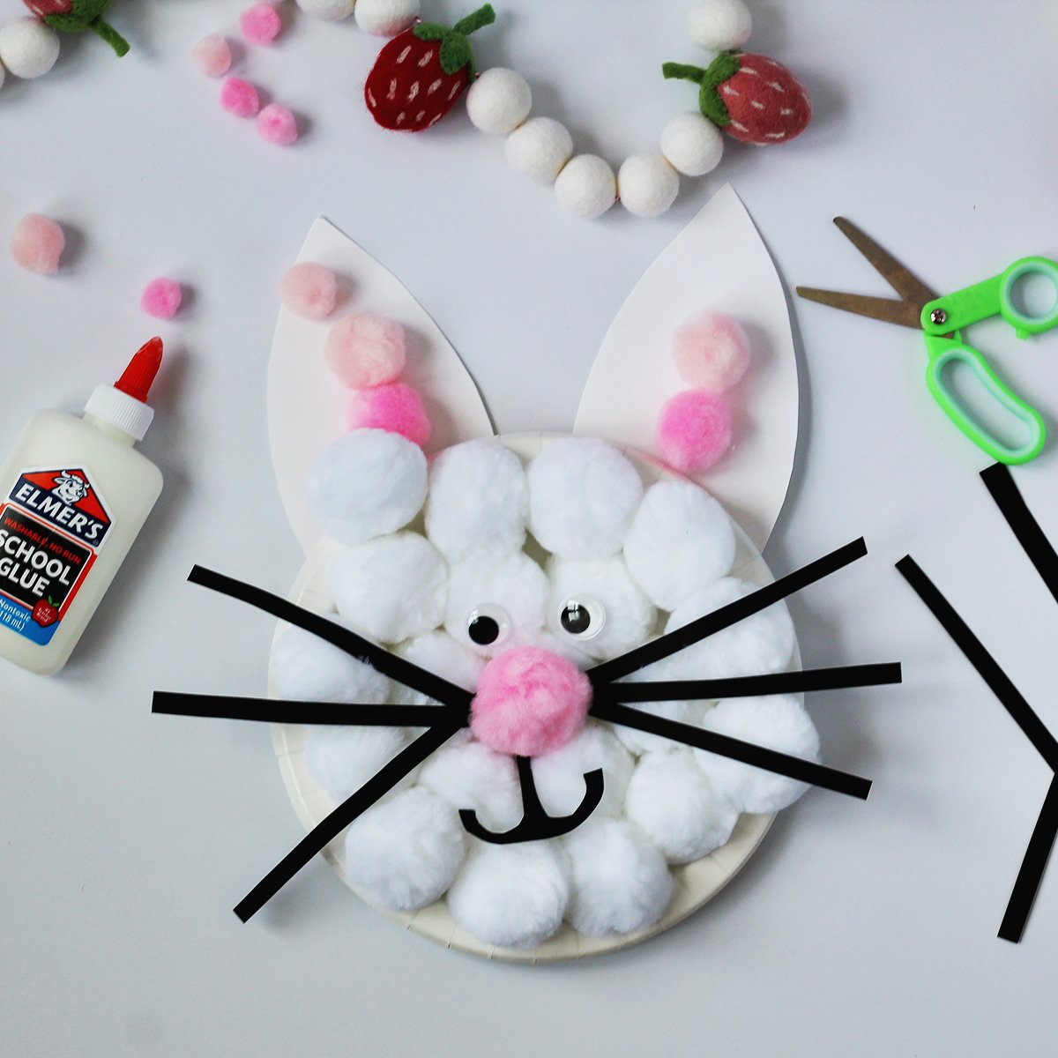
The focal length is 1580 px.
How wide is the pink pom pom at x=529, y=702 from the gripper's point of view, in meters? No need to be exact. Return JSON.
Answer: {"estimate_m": 0.05}
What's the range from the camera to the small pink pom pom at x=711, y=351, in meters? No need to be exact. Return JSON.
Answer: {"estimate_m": 0.68}
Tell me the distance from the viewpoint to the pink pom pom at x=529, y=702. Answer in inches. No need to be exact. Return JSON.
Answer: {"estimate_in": 25}
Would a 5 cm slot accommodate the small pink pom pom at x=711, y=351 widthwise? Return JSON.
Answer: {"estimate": true}
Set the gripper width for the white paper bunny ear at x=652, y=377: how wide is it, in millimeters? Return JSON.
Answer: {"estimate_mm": 91}
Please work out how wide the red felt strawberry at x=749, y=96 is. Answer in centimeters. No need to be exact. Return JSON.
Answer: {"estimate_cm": 4}
